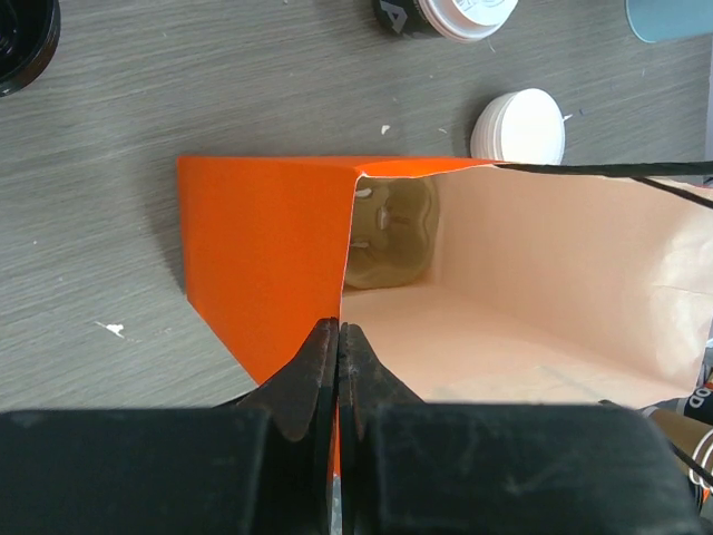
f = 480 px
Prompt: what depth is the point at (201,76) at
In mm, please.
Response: 353 millimetres

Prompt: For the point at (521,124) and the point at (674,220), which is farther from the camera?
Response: the point at (521,124)

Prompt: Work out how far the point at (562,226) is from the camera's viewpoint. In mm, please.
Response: 323 millimetres

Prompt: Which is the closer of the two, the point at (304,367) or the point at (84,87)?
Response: the point at (304,367)

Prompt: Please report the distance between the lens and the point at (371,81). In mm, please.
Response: 420 millimetres

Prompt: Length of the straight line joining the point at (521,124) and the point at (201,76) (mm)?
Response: 287 millimetres

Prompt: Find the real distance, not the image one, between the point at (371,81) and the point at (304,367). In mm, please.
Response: 368 millimetres

